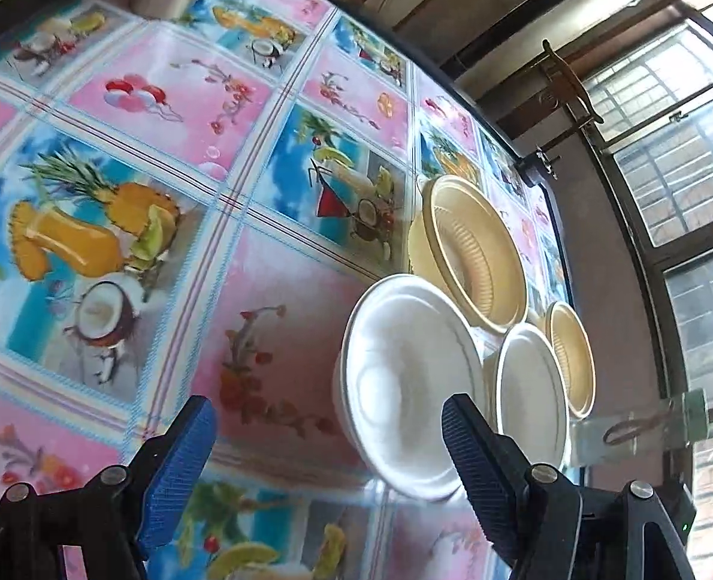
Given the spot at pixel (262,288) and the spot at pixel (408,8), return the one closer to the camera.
The spot at pixel (262,288) sits closer.
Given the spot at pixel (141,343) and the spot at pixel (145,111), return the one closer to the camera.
The spot at pixel (141,343) sits closer.
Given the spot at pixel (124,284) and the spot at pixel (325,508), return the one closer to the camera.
The spot at pixel (124,284) sits closer.
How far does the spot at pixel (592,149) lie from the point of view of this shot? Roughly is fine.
Depth: 136 cm.
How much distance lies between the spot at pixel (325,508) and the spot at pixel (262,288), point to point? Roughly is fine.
Straight line: 13 cm.
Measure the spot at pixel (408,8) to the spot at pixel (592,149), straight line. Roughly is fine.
133 cm
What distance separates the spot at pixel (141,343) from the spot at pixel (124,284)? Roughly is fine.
My estimate is 3 cm.
